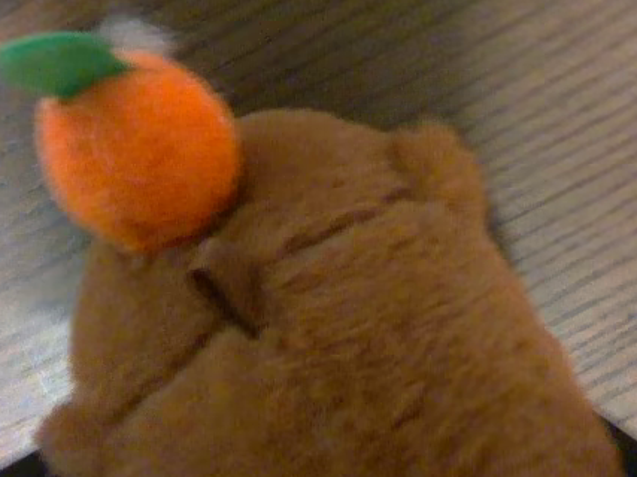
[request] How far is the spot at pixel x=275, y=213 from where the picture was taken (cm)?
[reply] About 7.1cm.
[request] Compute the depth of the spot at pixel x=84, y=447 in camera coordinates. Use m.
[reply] Looks like 0.066m.
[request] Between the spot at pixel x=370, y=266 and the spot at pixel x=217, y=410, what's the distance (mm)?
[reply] Estimated: 27mm.
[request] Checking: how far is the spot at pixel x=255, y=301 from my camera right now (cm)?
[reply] Looks like 6.6cm.
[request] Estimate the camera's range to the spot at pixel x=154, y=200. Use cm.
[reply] The depth is 6.7cm.
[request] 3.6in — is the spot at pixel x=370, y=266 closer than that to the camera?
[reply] Yes
